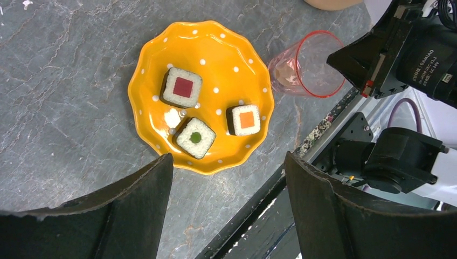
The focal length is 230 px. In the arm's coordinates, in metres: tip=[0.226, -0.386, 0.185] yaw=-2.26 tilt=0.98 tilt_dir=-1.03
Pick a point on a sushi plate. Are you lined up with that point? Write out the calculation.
Sushi plate: at (200, 48)
Where the gripper would land, going straight down: (176, 148)
Error right in the image: about 0.033 m
Error up in the image: about 0.132 m
Image right, in the arm's axes = (cos(yaw), sin(yaw)) = (cos(-2.26), sin(-2.26)) = (-0.636, -0.772)
Image up, in the arm's axes = (-sin(yaw), cos(yaw)) = (0.772, -0.636)
Move = error right * image right + error up * image up = 0.033 * (-0.636, -0.772) + 0.132 * (0.772, -0.636) = (0.081, -0.109) m
Goal = tip + move = (0.226, -0.386) + (0.081, -0.109) = (0.307, -0.495) m
Distance to move = sqrt(0.081^2 + (-0.109)^2) = 0.136 m
Lined up (within 0.02 m)? 0.136 >= 0.02, so no
